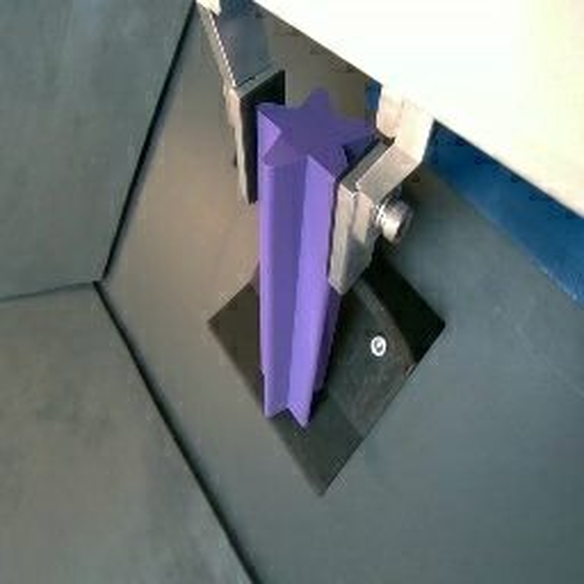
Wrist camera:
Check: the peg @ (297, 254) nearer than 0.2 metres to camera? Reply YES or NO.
YES.
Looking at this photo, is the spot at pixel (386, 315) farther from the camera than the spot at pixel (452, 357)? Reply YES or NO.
NO.
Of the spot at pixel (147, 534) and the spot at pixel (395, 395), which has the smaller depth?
spot at pixel (395, 395)
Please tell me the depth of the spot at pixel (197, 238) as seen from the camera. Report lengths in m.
0.313
